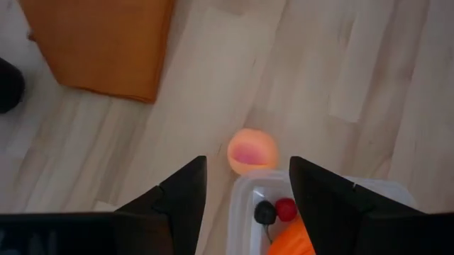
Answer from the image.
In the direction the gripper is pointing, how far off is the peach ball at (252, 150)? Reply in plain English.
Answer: 11.0 cm or so.
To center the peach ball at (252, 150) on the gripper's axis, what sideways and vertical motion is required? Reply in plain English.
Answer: Go 1.3 cm right and 4.1 cm down.
